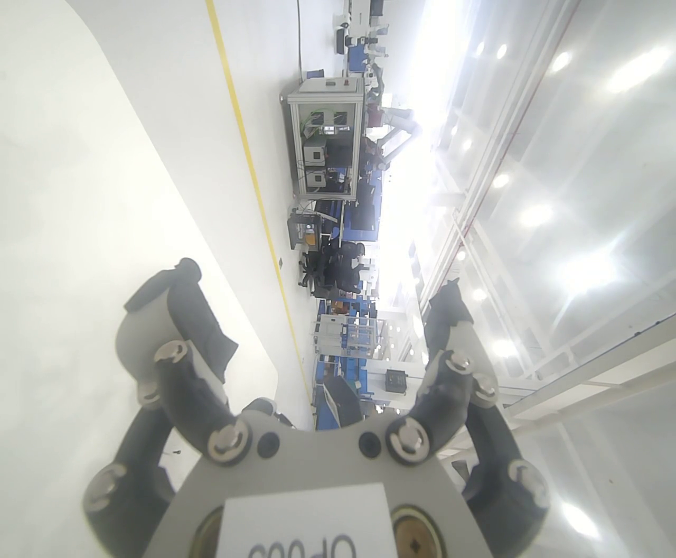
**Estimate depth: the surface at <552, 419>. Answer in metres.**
I'd estimate 4.445 metres.

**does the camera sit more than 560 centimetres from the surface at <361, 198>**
Nope.

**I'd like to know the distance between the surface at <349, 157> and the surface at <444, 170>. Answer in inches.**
Around 143.5 inches, point to point.

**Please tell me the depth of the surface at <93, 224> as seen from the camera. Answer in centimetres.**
About 23.4 centimetres from the camera.

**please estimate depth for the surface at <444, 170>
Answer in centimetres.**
558.9 centimetres.

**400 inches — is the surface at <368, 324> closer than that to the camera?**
Yep.

